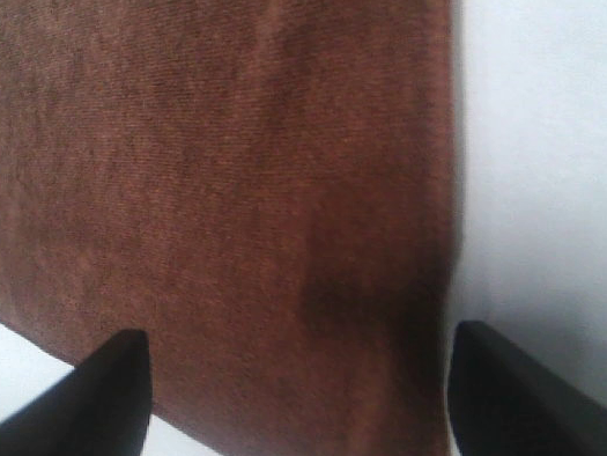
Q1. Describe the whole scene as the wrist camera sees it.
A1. A reddish-brown piece of fabric with a fine ribbed texture fills much of the view, lying against a plain pale surface. Two dark, blurry gripper tips show at the bottom left and bottom right.

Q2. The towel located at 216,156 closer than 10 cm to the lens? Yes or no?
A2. No.

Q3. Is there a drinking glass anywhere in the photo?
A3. No, there is no drinking glass in view.

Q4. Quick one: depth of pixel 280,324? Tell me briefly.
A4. 16.1 cm from the camera.

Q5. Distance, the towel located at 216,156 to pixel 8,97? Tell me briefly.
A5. I get 13.0 cm.

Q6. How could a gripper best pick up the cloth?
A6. Pinch a fold or edge, then lift gently.

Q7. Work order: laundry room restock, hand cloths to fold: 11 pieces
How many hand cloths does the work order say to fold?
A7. 11 pieces

